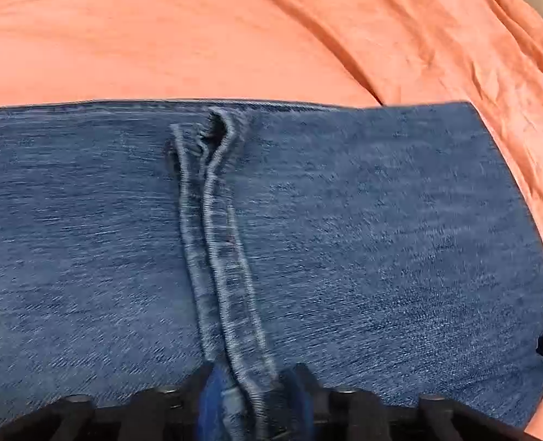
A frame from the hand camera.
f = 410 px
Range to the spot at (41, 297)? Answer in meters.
The spot at (41, 297) sits about 0.135 meters away.
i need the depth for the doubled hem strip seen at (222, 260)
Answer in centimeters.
Roughly 16.6 centimeters from the viewpoint.
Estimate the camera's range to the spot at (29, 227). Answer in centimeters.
The spot at (29, 227) sits about 14.8 centimeters away.
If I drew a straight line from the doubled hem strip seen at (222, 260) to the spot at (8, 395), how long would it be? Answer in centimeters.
It's about 10.0 centimeters.
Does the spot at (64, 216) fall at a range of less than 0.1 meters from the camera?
No.
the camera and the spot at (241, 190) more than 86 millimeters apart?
Yes.
